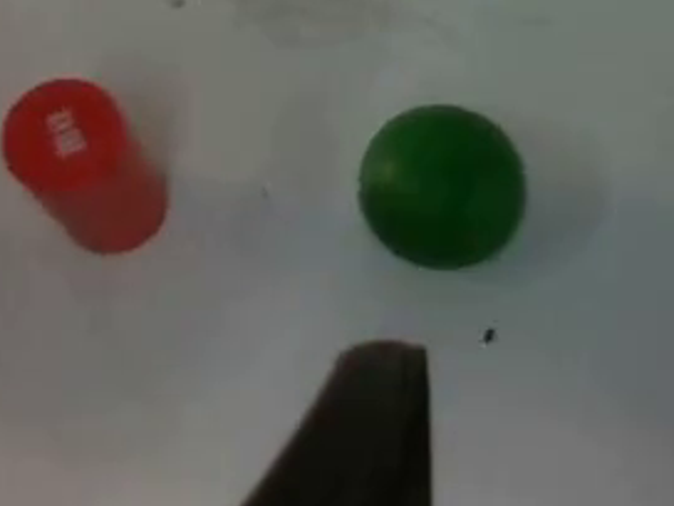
The depth of the green ball is 384 mm.
The width across the green ball works out to 42 mm.
A gripper closing on the red cylinder at column 70, row 152 needs an opening of about 26 mm.
